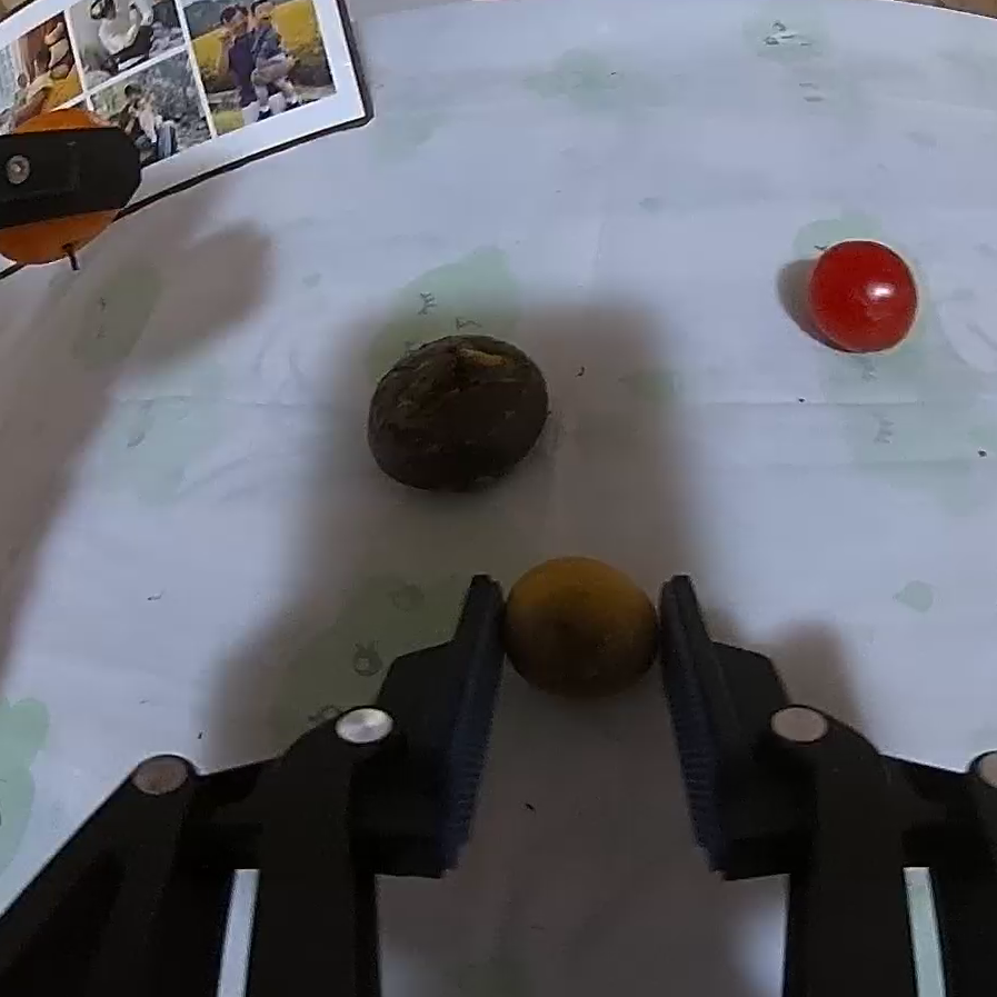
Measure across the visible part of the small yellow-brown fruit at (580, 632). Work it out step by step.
Actual span ≈ 2.4 cm
Edges: (580, 557), (580, 696)
Apparent span = 696 - 557 = 139 px
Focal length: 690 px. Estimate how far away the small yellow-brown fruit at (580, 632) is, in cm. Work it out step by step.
Distance from the camera = focal length * actual span / apparent span = 690 * 2.4 / 139 = 11.9 cm
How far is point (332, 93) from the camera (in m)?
0.297
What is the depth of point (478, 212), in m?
0.231
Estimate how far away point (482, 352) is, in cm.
15.2
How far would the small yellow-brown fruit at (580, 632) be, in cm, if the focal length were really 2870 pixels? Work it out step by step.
Distance from the camera = focal length * actual span / apparent span = 2870 * 2.4 / 139 = 49.6 cm
